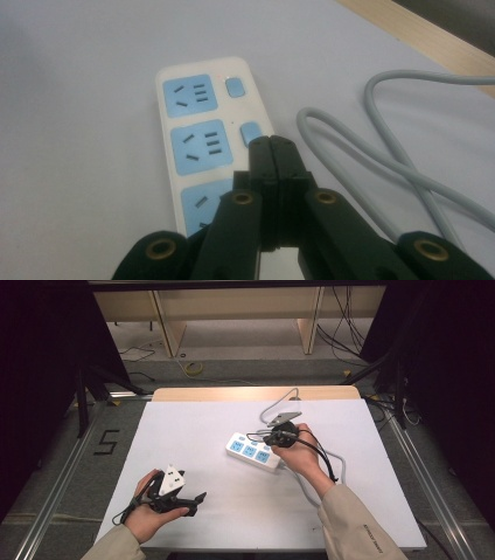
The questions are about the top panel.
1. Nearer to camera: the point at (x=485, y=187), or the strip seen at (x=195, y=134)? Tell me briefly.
The strip seen at (x=195, y=134), by the look of it.
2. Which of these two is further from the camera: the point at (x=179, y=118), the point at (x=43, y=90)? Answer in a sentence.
The point at (x=43, y=90) is more distant.
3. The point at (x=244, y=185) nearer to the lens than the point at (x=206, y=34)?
Yes
